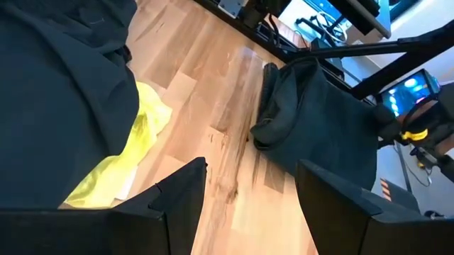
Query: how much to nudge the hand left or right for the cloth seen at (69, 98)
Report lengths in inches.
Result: 6.1 inches to the left
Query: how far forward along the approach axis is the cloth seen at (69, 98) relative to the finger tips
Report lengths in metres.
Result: 0.106 metres
